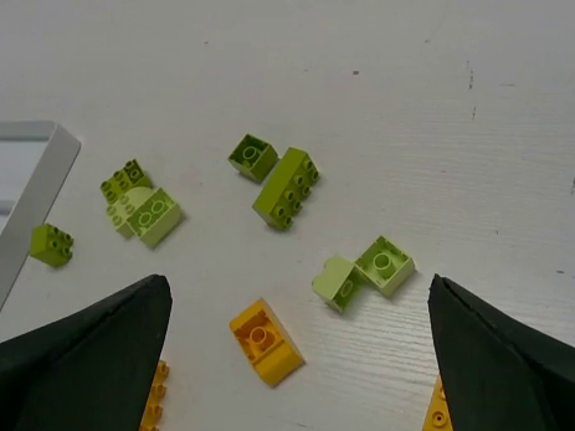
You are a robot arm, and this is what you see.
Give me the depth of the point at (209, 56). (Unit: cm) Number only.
57.8
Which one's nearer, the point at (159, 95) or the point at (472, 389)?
point at (472, 389)
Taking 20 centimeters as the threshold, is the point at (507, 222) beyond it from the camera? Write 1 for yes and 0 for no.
1
